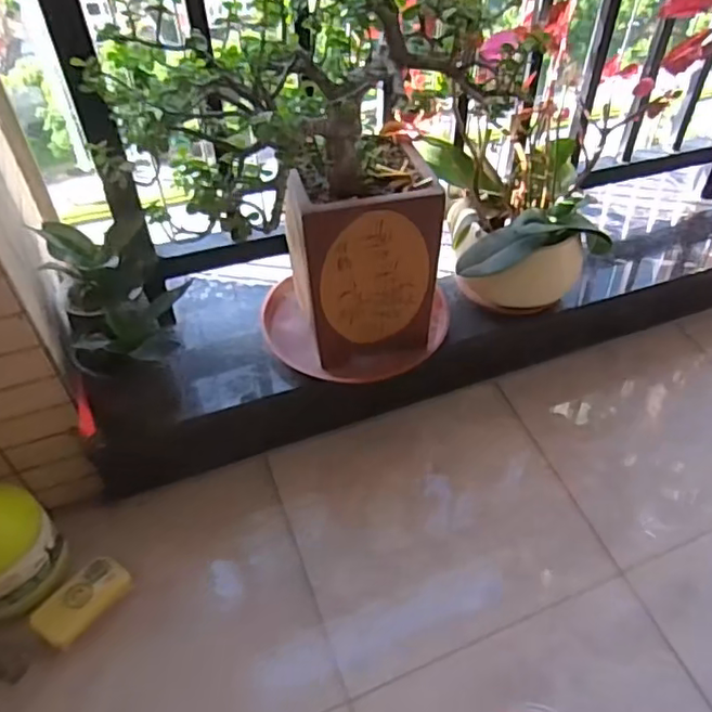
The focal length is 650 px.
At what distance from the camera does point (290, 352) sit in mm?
985

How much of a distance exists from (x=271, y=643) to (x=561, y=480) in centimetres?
47.9

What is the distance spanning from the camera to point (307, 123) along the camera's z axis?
727 millimetres

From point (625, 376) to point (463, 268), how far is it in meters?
0.415

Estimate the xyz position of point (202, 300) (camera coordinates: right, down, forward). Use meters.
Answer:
(-0.237, -0.087, 1.060)

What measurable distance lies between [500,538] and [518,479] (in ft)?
0.360

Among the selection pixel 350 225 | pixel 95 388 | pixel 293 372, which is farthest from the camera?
pixel 293 372

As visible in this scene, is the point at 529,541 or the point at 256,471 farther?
the point at 256,471

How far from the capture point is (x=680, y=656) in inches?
31.17

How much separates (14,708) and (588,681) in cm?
68.6

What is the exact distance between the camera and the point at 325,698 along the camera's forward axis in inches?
31.09

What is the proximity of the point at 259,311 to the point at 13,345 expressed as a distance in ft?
1.164

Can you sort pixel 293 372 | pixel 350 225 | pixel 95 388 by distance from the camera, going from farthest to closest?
pixel 293 372, pixel 95 388, pixel 350 225

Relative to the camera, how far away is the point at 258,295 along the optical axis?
1.086m

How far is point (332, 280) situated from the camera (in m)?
0.834

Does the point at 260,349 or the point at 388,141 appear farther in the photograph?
the point at 260,349

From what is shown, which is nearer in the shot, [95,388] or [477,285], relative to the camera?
[95,388]

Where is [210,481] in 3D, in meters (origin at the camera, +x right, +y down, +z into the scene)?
(-0.212, 0.188, 1.008)

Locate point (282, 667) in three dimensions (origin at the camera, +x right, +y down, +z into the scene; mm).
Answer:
(-87, 385, 821)

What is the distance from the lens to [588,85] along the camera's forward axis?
971mm

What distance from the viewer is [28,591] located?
837 mm

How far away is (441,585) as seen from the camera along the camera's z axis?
0.873 m

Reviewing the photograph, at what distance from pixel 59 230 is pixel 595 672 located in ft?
2.890
